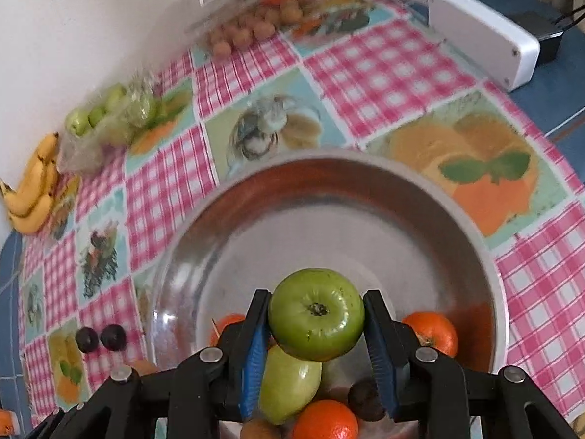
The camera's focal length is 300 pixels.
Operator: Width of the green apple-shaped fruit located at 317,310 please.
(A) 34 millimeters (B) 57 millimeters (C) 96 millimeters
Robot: (A)
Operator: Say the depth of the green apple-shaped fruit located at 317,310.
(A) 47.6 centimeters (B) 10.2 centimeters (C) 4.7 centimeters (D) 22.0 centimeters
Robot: (B)
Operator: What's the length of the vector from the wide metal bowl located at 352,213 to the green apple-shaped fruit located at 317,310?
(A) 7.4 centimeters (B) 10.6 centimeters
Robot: (B)
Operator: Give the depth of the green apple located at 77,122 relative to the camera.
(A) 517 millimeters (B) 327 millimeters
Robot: (B)
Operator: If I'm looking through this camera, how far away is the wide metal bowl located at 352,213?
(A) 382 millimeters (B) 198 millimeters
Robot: (B)
